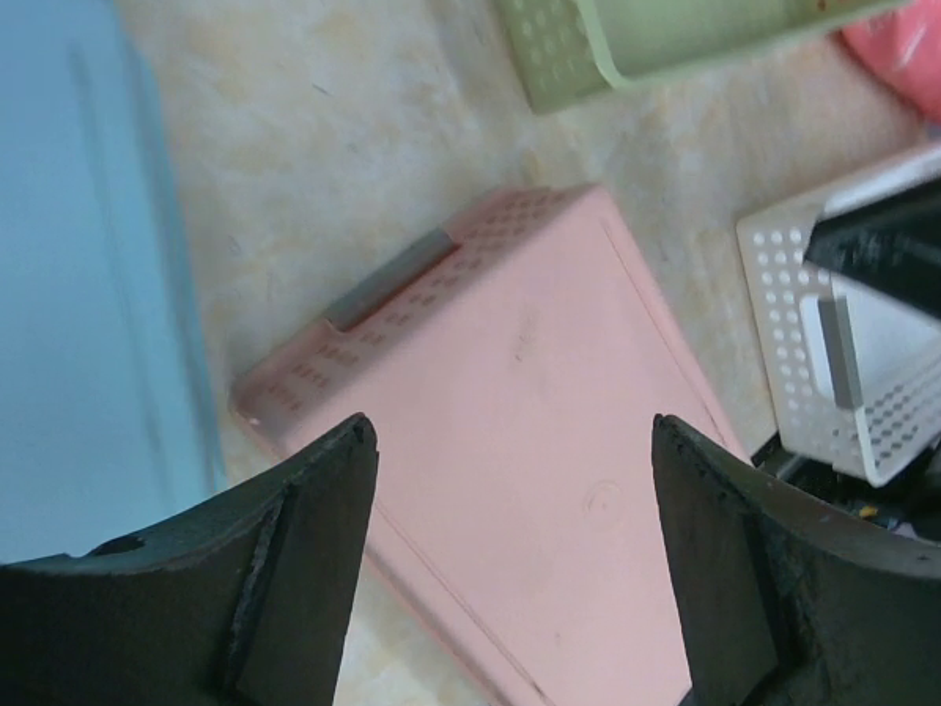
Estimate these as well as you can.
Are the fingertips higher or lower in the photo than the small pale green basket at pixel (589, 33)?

lower

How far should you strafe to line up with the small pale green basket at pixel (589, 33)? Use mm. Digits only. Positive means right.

+34

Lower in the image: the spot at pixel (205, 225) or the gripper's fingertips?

the gripper's fingertips

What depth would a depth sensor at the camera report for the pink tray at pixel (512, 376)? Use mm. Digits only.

277

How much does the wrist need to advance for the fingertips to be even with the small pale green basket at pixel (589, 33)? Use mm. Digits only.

220

